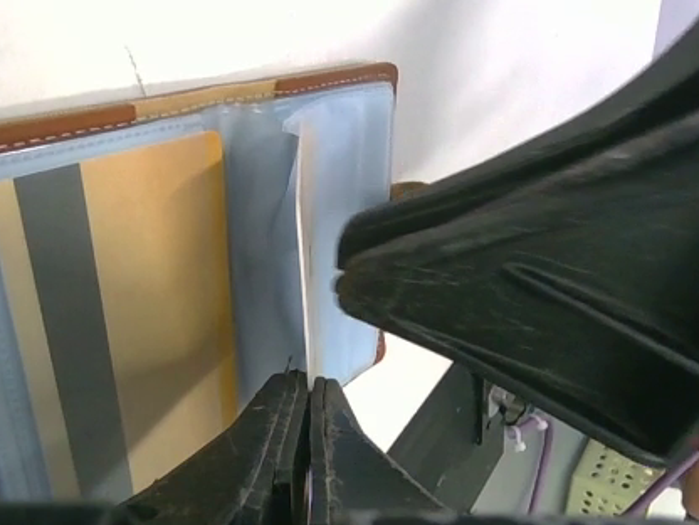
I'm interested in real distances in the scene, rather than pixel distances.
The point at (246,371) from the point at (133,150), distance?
About 2.7 inches
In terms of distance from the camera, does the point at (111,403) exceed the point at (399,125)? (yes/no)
No
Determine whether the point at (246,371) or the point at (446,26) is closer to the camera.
The point at (246,371)
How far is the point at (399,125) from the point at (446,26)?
About 1.7 inches
